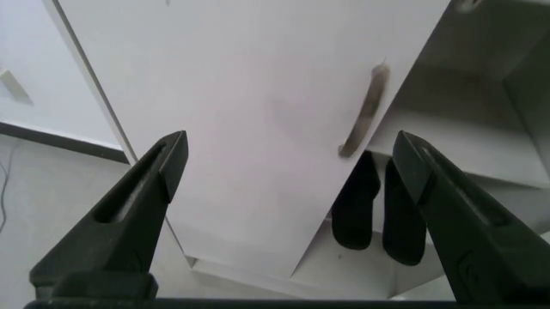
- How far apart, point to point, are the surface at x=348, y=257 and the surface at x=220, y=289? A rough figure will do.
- approx. 0.32 m
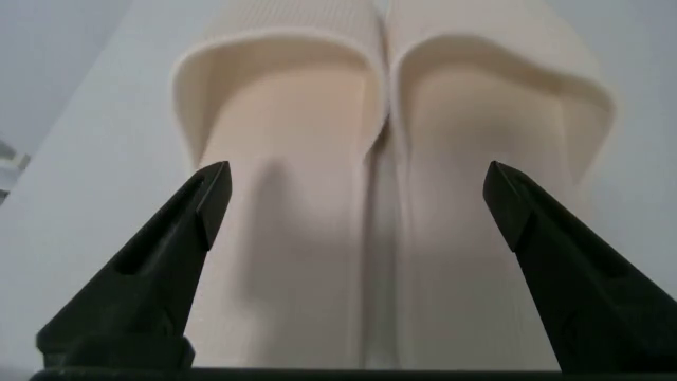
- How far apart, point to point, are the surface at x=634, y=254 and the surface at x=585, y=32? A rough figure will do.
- approx. 0.13 m
